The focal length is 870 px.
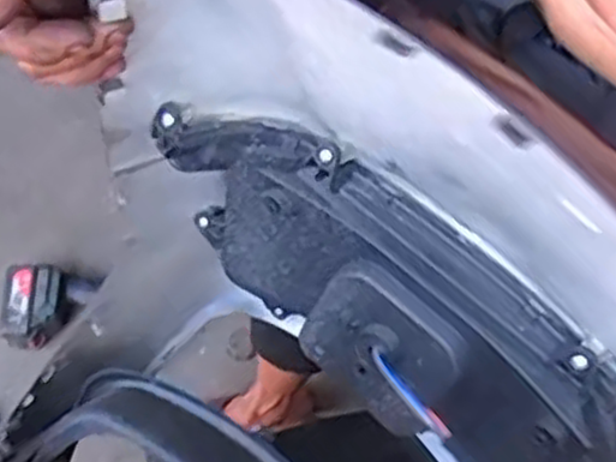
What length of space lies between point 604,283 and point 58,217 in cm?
103.0

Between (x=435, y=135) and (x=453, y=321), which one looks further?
(x=453, y=321)

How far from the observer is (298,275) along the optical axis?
63.3 cm

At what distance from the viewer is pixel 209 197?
0.65 metres

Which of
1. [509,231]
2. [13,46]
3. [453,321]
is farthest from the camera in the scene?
[453,321]

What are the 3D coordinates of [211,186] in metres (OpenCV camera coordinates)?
(-0.071, -0.033, 0.637)

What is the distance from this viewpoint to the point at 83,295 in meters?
1.20

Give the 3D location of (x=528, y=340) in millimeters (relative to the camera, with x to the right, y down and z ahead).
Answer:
(130, 65, 531)

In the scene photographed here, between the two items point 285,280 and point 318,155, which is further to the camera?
point 285,280

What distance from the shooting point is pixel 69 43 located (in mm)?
377

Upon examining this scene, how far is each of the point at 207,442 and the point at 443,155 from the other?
0.975 feet

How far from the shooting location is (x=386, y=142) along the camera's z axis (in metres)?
0.51

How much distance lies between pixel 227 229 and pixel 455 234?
0.576 feet

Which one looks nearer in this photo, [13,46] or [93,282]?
[13,46]

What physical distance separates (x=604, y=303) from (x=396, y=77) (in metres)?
0.15

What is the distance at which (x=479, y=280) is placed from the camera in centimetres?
55.1

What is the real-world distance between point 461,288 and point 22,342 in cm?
78.0

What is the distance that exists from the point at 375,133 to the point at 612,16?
0.623ft

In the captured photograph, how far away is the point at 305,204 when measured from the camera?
57.7cm

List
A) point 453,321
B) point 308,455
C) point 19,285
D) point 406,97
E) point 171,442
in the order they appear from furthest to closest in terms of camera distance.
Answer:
point 19,285 > point 308,455 > point 171,442 > point 453,321 > point 406,97

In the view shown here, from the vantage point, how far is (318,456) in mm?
802

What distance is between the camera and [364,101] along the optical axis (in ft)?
1.55

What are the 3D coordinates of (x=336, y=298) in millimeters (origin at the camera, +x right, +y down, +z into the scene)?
(19, 45, 579)
